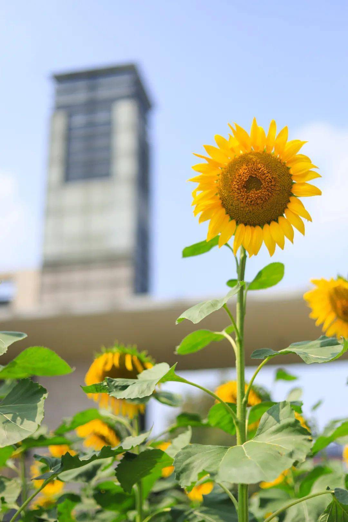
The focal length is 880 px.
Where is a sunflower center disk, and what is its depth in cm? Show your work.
Location: (255, 188)
Opposite edges: (229, 215), (280, 161)
Size in the image = √((280 - 229)² + (215 - 161)²) = 74 px
Actual size ≈ 11.6 cm
Depth = focal length × actual size / size in the image = 880 × 11.6 / 74 = 137.9 cm
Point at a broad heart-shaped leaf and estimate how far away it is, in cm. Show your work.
Location: (249, 455)
Opposite edges: (176, 476), (309, 433)
Size in the image = √((309 - 176)² + (476 - 433)²) = 140 px
Actual size ≈ 18.4 cm
Depth = focal length × actual size / size in the image = 880 × 18.4 / 140 = 115.7 cm
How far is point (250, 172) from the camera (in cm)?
136.0
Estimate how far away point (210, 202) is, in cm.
137.5
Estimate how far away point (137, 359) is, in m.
1.71
